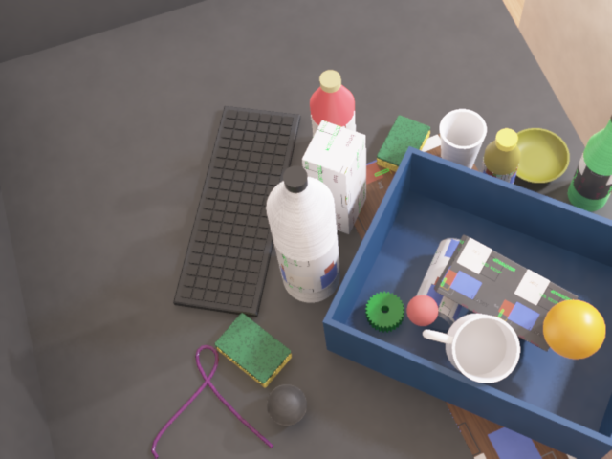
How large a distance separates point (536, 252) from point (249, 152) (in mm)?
481

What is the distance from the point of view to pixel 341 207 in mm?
1303

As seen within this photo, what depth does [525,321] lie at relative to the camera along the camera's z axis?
1214mm

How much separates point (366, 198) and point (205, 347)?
0.346 metres

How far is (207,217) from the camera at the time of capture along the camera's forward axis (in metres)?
1.392

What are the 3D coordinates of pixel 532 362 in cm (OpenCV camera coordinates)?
(32.4, 19.1, 126.8)

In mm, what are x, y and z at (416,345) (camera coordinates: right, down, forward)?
(161, 169, 1290)

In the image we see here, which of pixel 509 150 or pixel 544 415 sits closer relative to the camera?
pixel 544 415

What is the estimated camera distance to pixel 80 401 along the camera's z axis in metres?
1.293

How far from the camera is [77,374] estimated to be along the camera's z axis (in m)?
1.311

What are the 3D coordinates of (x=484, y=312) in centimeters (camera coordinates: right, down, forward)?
(24.5, 11.4, 121.5)

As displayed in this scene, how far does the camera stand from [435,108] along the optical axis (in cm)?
147.1

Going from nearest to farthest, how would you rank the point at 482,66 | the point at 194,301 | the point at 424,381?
the point at 424,381
the point at 194,301
the point at 482,66

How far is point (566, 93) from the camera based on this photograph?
6.226ft

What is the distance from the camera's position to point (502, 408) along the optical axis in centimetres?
116.6

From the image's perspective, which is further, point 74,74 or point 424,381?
point 74,74

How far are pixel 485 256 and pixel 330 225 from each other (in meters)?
0.227

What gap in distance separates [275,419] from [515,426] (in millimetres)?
329

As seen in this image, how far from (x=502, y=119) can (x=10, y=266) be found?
818 mm

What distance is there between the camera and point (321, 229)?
1.131m

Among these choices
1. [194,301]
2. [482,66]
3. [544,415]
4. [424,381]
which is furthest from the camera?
[482,66]

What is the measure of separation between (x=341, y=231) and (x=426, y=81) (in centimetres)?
31.3

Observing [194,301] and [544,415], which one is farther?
[194,301]
